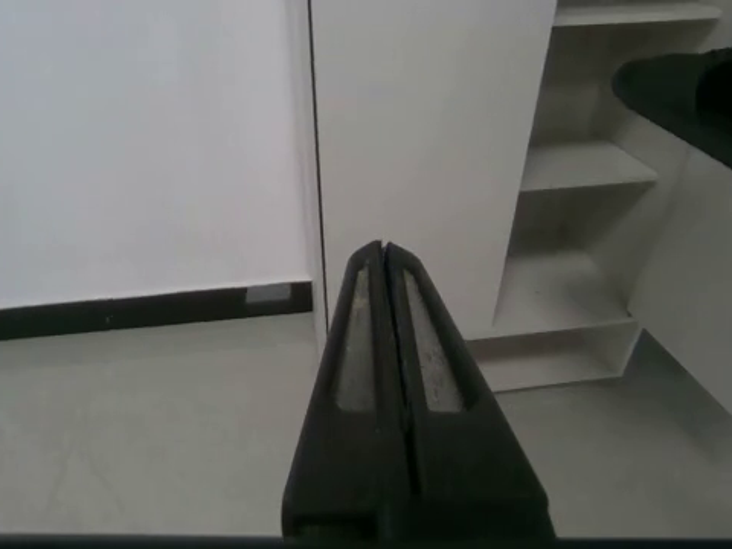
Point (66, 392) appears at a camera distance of 75.9 cm.
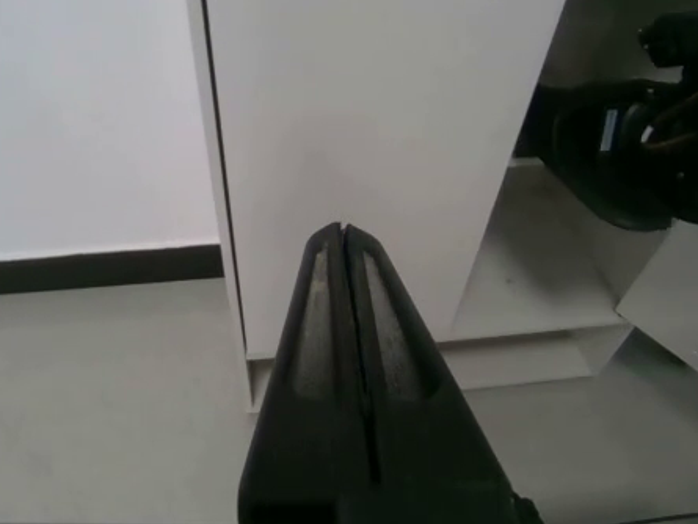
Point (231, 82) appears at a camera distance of 31.6 cm.
